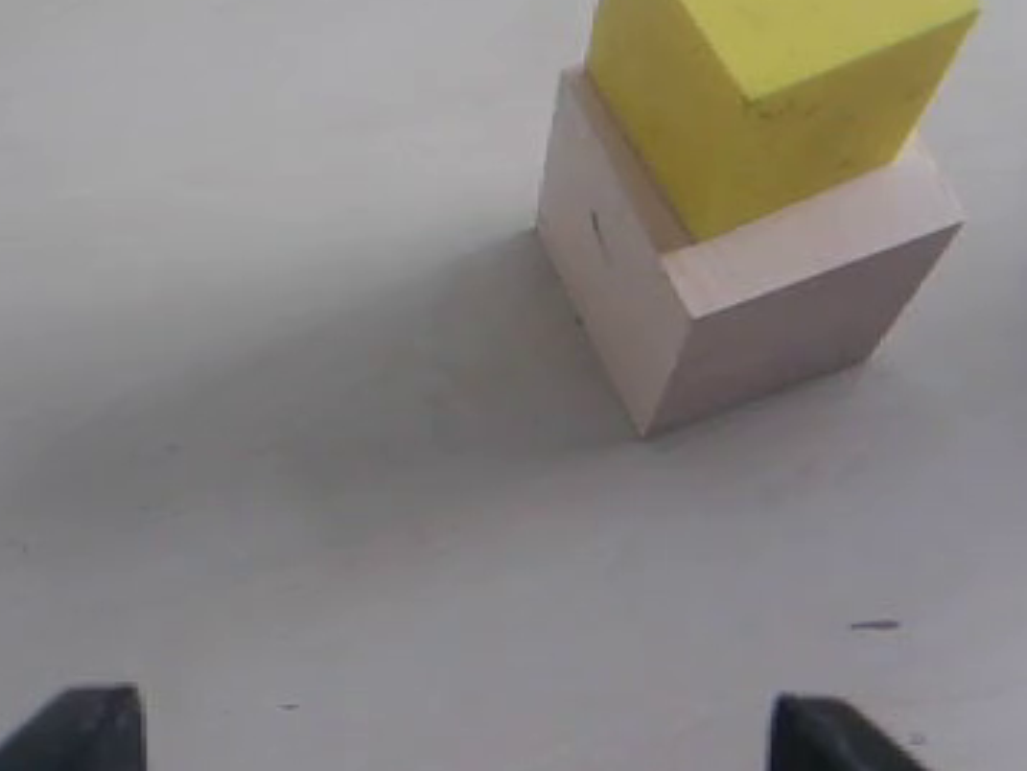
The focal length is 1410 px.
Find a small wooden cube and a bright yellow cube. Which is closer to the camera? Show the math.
Small wooden cube: at (789, 297), depth ≈ 35.9 cm
Bright yellow cube: at (783, 21), depth ≈ 30.6 cm
Depths: 30.6 < 35.9
Closer to the camera: bright yellow cube
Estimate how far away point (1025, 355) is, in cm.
43.2
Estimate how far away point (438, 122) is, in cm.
45.9
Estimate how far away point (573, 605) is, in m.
0.394
